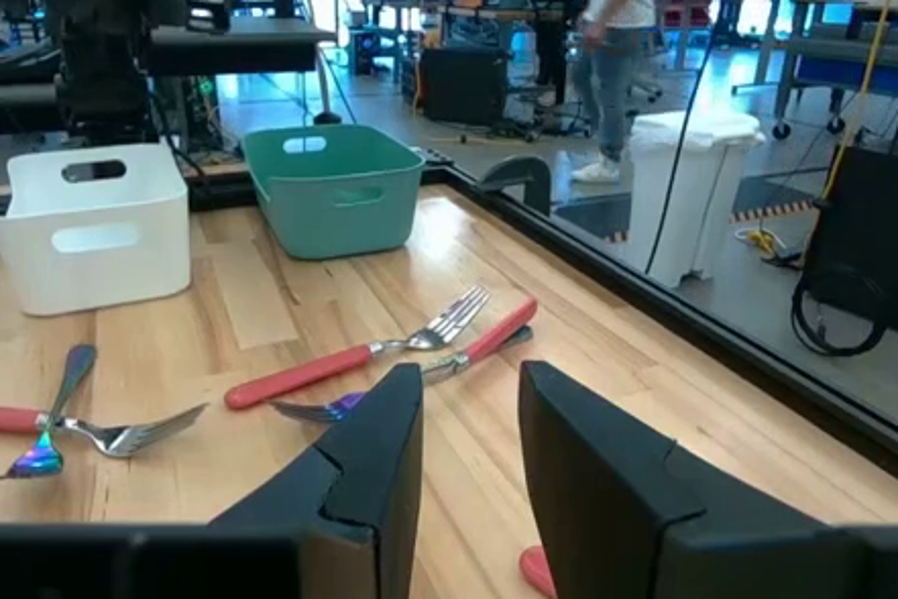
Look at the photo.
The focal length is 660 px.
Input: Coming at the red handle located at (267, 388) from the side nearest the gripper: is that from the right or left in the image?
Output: Right
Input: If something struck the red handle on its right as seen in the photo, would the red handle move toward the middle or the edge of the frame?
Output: The edge
